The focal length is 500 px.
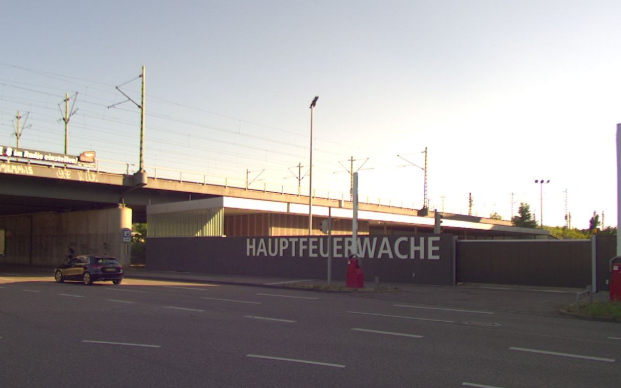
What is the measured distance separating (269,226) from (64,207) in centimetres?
1830

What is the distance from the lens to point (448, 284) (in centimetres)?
2366

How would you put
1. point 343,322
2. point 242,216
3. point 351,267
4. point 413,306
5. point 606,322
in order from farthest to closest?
point 242,216 → point 351,267 → point 413,306 → point 606,322 → point 343,322

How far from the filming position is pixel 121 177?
123 ft

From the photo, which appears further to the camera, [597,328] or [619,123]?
[619,123]

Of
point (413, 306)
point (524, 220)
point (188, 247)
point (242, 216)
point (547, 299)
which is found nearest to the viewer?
point (413, 306)

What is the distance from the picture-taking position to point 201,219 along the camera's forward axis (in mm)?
33684

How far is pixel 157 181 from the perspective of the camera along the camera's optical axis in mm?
39640

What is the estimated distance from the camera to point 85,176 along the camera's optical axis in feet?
115

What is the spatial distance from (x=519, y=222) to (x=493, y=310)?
72.7 metres

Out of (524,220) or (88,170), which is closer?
(88,170)

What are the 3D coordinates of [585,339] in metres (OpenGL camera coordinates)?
(5.18, -2.70, -10.00)

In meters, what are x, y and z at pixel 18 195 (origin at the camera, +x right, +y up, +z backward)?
(-20.40, -0.02, -33.43)

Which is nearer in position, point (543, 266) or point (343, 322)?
point (343, 322)

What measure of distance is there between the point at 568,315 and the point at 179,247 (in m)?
25.8

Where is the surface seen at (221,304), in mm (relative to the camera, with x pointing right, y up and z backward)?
(-2810, -3367, -15442)

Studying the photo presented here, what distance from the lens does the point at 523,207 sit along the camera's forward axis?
83.3 metres

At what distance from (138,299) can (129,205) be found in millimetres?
24691

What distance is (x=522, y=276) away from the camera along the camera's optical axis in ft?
74.1

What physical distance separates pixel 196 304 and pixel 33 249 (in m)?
37.3

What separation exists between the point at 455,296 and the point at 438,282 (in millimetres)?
4518

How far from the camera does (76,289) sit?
2087 centimetres

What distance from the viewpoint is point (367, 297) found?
65.1 ft
